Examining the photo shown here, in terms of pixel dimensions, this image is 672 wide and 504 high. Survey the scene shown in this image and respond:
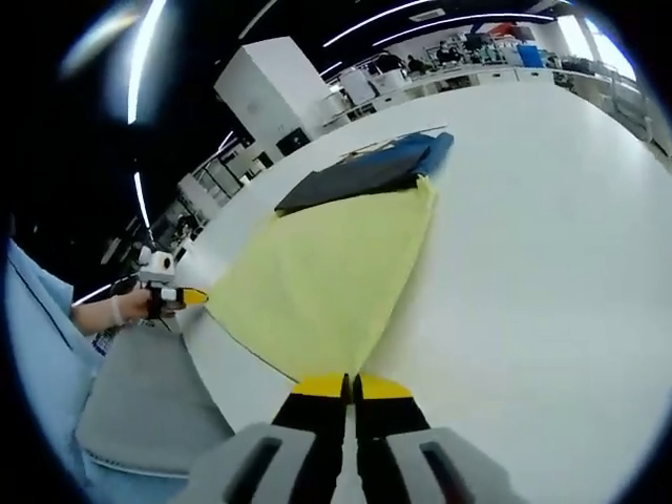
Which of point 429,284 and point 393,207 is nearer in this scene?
point 429,284

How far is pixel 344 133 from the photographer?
76.9cm

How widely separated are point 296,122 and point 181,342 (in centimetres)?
283.9

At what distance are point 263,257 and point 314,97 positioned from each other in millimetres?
3042

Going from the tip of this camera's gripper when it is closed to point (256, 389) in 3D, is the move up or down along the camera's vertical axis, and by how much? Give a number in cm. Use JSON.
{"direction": "down", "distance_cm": 5.8}

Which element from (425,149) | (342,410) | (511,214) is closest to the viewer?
(342,410)

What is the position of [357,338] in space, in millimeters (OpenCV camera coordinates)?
(7, 49, 147)

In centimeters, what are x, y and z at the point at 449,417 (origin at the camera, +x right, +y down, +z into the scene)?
(5.6, 8.1, 9.0)

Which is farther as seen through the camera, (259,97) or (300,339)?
(259,97)

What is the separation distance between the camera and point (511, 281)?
0.119 meters

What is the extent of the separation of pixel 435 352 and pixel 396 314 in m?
0.041

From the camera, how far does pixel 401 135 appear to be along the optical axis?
0.413m

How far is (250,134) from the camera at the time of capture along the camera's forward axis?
9.173ft

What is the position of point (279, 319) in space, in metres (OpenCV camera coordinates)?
(-0.065, 0.051, 0.205)

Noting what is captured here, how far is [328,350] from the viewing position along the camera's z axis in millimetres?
153

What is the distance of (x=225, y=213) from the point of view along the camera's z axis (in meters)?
1.079

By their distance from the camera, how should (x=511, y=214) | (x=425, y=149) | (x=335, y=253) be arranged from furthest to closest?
(x=425, y=149) > (x=335, y=253) > (x=511, y=214)

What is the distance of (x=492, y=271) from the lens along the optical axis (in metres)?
0.132

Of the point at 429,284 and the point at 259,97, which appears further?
the point at 259,97

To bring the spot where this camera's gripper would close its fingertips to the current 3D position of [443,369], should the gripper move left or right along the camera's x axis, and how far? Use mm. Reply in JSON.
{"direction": "right", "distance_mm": 45}

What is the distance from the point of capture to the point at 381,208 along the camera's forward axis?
23.5cm

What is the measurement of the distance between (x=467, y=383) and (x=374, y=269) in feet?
0.376

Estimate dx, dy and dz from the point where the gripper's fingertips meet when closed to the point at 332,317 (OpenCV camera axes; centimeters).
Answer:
(-2.3, -1.6, 4.3)

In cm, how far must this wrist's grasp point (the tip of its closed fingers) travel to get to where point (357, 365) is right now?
1.2

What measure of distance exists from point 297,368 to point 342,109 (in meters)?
2.819

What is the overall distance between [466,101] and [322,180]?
47.7 centimetres

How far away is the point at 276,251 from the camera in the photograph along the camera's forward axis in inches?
11.98
